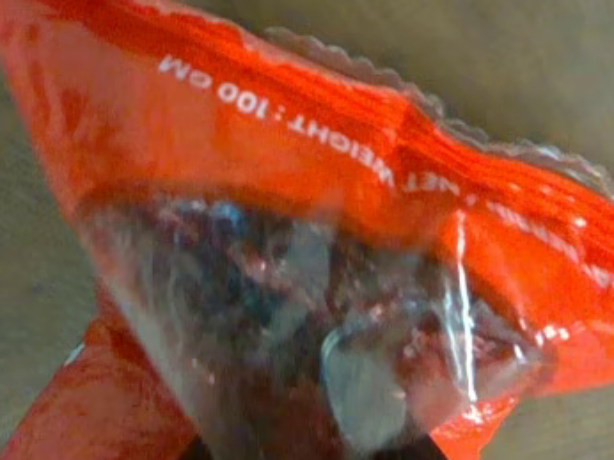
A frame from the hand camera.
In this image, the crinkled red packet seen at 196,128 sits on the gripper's left.
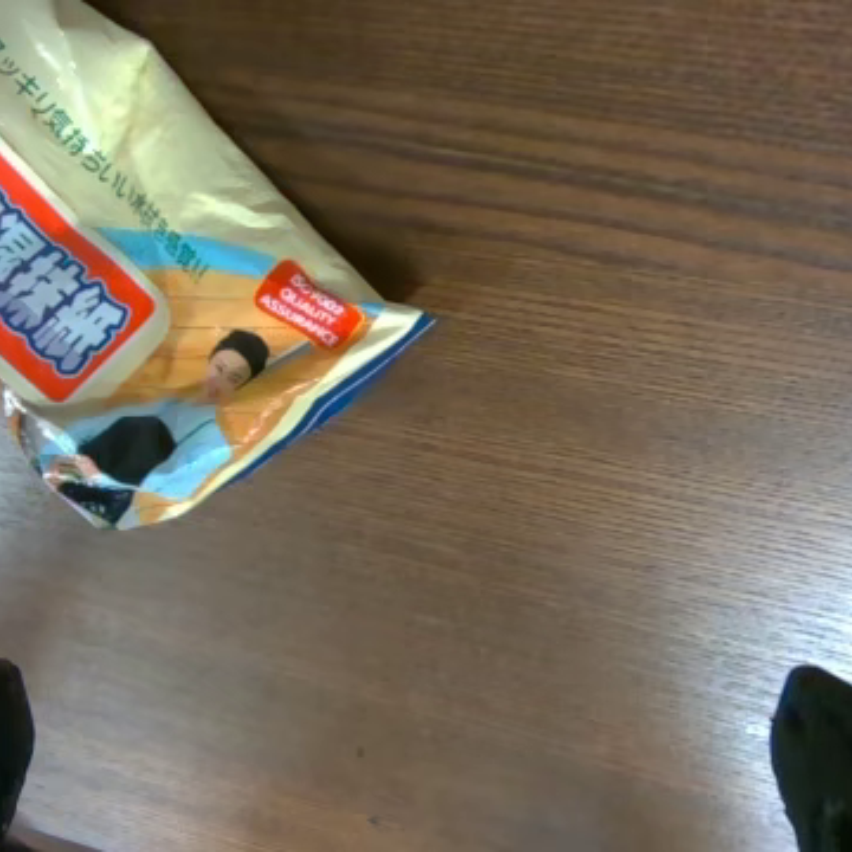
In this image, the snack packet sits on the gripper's left.
